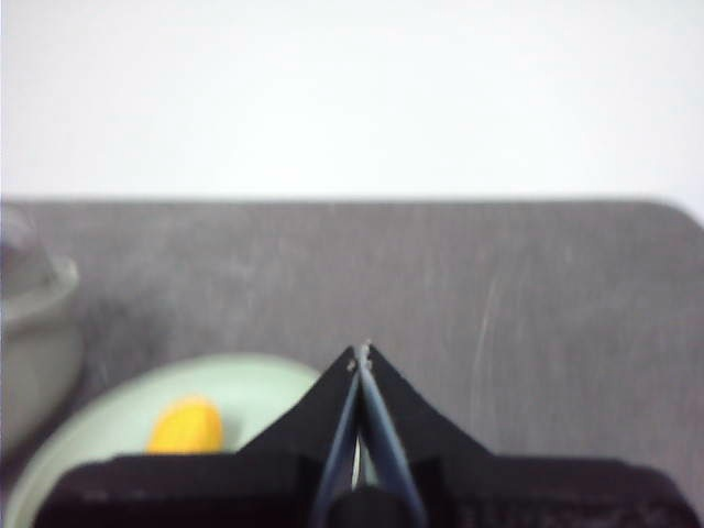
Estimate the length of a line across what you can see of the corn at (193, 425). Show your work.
Physical span ≈ 4.2 cm
Edges: (154, 425), (222, 425)
Span in the image = 222 - 154 = 68 px
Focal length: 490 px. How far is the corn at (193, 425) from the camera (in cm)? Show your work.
Depth = focal length · physical span / span in the image = 490 · 4.2 / 68 = 30.3 cm
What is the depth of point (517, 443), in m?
0.342
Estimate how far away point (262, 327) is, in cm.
48.9
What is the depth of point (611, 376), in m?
0.398
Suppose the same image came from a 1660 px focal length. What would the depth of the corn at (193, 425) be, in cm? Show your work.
Depth = focal length · physical span / span in the image = 1660 · 4.2 / 68 = 102.5 cm
